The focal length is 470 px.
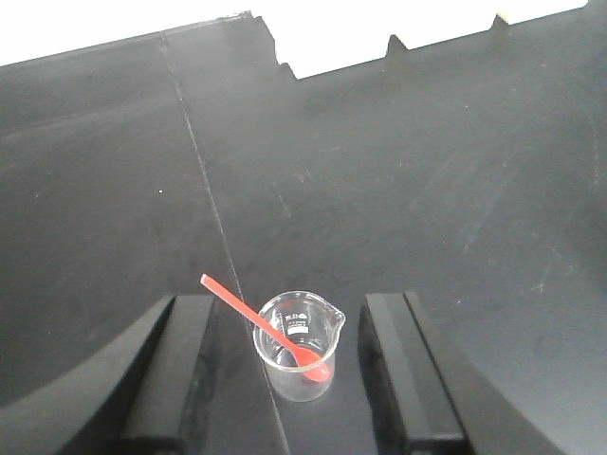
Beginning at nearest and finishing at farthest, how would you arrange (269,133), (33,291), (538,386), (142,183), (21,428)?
(21,428) → (538,386) → (33,291) → (142,183) → (269,133)

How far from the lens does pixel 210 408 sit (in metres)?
0.359

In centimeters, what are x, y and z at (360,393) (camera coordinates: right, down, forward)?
(5.3, 14.4, 35.8)

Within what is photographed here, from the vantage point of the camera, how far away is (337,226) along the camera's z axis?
46.2cm

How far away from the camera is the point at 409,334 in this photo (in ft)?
0.318

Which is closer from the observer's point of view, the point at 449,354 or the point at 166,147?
the point at 449,354

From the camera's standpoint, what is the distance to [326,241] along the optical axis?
452 millimetres

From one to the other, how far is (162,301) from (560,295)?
39.1cm

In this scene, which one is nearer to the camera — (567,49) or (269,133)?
(269,133)

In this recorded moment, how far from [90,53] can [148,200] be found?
333 millimetres

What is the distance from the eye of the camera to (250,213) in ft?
1.575

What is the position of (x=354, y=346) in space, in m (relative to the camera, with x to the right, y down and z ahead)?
(0.051, 0.115, 0.382)

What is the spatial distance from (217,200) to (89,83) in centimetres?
30.3

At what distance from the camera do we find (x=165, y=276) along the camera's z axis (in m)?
0.438

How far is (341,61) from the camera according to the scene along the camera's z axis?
24.43 inches

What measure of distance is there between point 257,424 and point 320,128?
33.4cm

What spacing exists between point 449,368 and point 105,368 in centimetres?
6.2

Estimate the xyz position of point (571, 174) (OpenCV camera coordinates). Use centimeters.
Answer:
(28.8, -3.2, 48.4)

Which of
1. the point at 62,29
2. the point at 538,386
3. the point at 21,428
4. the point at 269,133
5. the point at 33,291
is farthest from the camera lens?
the point at 62,29

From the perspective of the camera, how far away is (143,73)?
65.8 centimetres

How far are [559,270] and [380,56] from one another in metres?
0.363

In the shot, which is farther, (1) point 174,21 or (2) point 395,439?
(1) point 174,21

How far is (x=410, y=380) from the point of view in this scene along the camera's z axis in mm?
84
